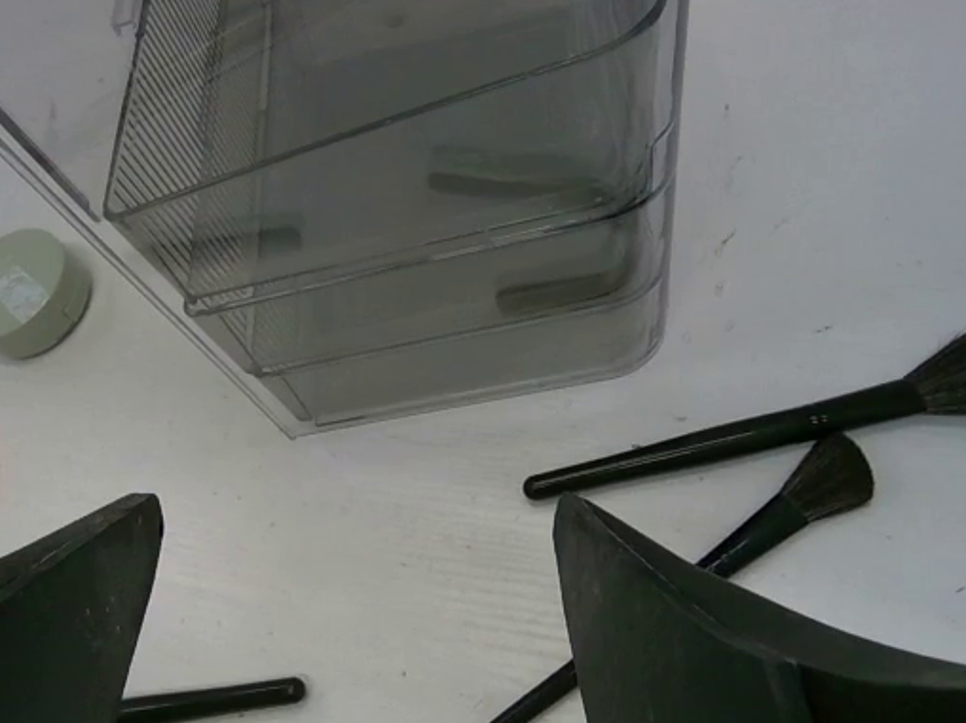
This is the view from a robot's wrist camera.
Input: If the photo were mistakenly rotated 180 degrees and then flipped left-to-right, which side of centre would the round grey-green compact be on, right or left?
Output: left
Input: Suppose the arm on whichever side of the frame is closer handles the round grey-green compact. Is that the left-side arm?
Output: yes
